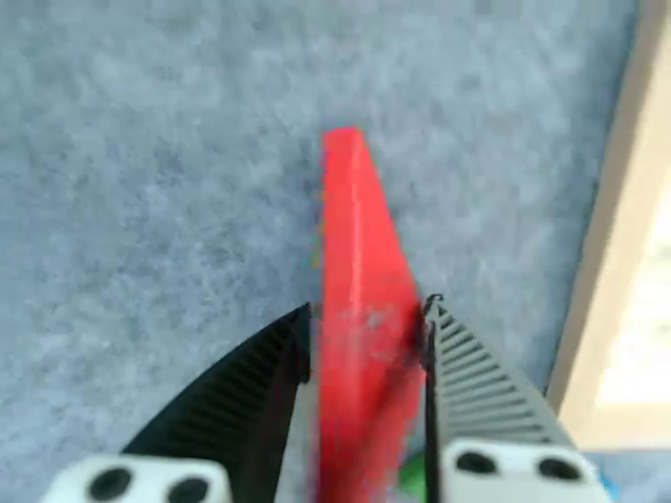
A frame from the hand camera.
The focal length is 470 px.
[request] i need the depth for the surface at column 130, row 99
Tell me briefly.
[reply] That's 9 cm.
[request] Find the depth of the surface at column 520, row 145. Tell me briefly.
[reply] It's about 10 cm away.
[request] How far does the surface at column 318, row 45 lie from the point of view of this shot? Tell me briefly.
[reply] Somewhere near 9 cm.
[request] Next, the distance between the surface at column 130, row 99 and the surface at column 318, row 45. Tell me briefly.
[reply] My estimate is 4 cm.
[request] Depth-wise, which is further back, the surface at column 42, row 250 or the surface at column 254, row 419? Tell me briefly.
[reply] The surface at column 42, row 250, by depth.
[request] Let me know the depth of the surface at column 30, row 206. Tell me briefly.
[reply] The camera is 11 cm from the surface at column 30, row 206.
